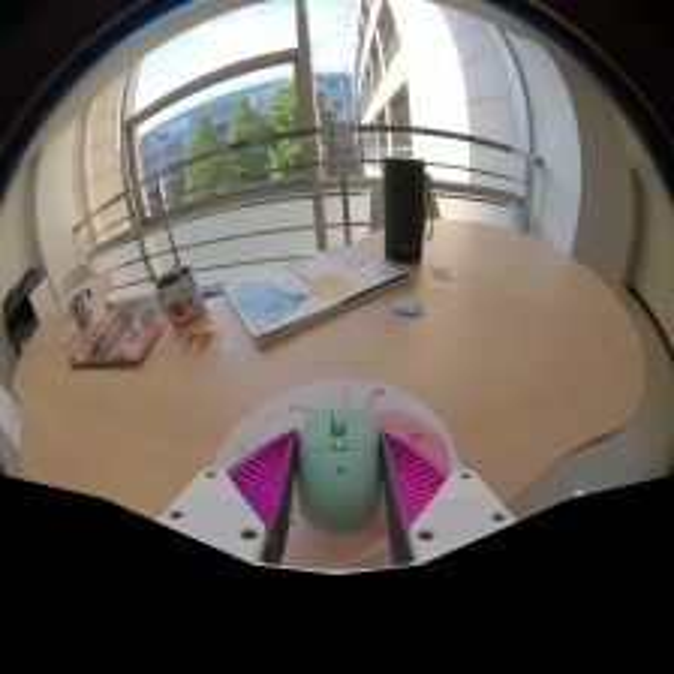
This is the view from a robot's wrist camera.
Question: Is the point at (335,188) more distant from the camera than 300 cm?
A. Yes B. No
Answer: B

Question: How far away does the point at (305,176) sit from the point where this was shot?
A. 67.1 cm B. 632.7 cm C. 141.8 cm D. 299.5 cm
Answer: C

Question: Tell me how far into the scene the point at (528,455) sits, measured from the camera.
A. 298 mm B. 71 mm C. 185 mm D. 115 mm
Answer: C

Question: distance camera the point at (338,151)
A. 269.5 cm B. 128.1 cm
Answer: B

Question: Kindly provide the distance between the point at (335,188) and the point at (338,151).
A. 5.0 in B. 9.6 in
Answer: B

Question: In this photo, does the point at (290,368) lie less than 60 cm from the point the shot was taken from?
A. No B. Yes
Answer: B

